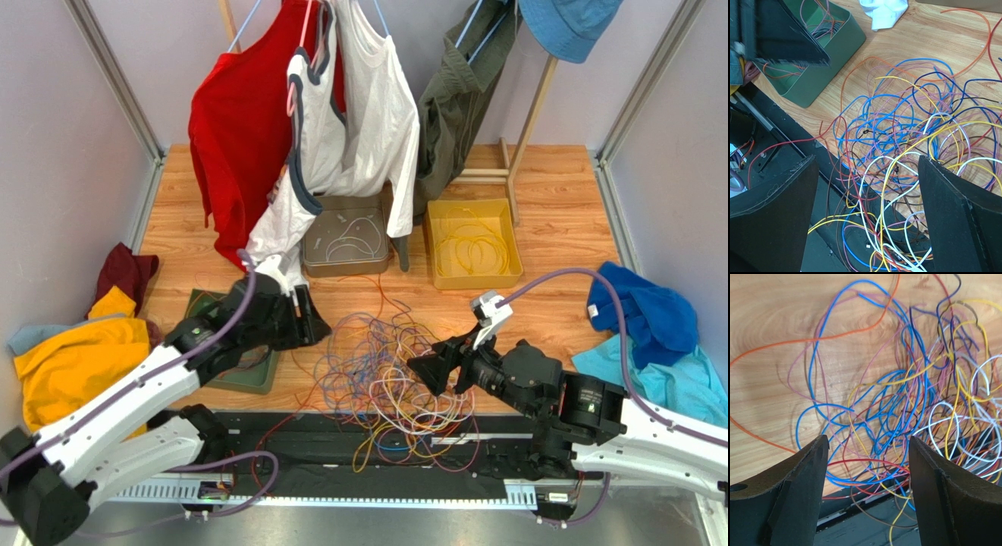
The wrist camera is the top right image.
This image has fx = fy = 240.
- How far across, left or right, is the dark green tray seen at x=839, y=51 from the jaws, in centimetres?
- About 4.9 centimetres left.
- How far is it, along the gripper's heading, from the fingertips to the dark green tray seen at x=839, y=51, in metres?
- Still 0.296 metres.
